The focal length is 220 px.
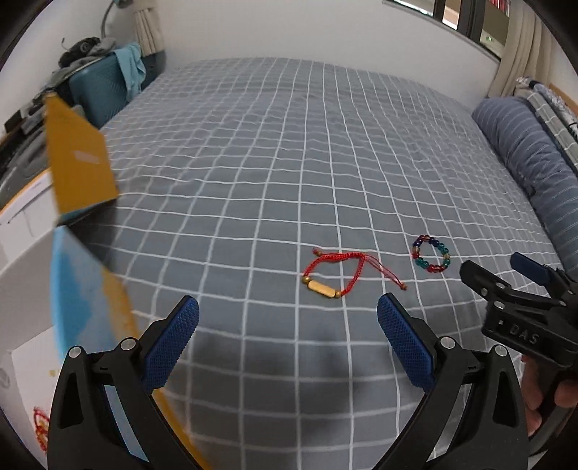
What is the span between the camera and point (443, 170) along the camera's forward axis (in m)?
0.415

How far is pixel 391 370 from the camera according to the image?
0.567 feet

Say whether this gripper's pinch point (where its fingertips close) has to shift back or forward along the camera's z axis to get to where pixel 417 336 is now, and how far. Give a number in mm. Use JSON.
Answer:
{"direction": "back", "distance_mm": 61}

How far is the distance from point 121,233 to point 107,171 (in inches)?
4.22

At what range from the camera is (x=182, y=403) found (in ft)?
0.469

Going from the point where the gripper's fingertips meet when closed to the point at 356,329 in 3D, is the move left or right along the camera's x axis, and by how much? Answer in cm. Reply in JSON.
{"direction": "right", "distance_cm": 6.9}

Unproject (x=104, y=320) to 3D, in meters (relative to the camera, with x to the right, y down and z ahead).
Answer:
(-0.148, 0.068, 0.125)

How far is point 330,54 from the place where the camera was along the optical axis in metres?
0.702

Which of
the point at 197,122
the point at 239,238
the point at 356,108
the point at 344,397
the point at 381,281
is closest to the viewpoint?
the point at 344,397

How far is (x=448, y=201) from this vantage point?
343mm

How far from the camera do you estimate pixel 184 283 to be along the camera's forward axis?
8.54 inches

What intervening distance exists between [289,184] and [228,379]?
0.269m

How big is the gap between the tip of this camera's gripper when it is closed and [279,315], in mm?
87

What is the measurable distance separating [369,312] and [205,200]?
10.05 inches

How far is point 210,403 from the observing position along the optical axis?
148mm

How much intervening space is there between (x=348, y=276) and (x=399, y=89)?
0.848 m

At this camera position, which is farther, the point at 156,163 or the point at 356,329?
the point at 156,163

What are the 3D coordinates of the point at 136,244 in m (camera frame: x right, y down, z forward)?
(-0.196, 0.010, 0.242)

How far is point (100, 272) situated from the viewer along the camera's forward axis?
6.05 inches

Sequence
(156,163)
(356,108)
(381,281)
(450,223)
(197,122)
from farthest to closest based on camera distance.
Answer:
1. (356,108)
2. (197,122)
3. (156,163)
4. (450,223)
5. (381,281)

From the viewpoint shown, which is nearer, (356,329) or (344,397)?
(344,397)

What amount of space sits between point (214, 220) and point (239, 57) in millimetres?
904

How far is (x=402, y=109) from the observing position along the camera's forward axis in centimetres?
60.5

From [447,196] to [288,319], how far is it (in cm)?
38.6

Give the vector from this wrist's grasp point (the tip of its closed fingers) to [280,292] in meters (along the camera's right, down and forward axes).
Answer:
(-0.007, 0.021, 0.091)

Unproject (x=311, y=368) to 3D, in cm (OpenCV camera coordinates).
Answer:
(2.2, 12.0, 17.7)

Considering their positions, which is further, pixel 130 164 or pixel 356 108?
pixel 356 108
